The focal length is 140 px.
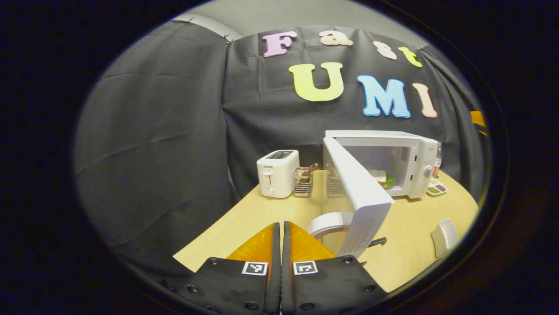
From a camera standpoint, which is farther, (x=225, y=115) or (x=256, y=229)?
(x=225, y=115)

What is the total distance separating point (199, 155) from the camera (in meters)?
0.715

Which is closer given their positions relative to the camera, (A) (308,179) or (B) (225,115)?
(A) (308,179)

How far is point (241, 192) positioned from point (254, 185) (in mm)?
152

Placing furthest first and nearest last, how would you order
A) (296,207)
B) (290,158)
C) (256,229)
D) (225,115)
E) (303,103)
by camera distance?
(225,115)
(303,103)
(290,158)
(296,207)
(256,229)

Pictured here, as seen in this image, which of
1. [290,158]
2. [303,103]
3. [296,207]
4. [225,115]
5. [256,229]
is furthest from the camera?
[225,115]

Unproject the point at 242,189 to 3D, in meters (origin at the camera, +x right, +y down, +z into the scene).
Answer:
(-0.297, 0.258, 1.058)

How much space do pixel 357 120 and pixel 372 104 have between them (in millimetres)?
166

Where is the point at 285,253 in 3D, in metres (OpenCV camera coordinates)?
(0.004, 0.079, 0.084)

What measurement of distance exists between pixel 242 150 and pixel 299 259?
922 millimetres

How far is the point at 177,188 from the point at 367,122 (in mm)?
1157

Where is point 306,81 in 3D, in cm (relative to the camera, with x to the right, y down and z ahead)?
(16.6, -55.9, 72.7)

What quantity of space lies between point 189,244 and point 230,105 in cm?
92.6

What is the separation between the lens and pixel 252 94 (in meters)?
0.815

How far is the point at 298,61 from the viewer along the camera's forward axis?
704 millimetres

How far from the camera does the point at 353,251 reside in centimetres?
11.2

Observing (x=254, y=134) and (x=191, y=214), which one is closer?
(x=191, y=214)

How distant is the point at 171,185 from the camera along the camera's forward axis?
535 millimetres

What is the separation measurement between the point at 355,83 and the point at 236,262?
39.06 inches

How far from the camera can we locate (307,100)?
75.6 cm

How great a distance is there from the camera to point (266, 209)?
1.646 feet

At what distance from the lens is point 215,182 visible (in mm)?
819

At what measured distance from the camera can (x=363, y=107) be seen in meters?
0.686
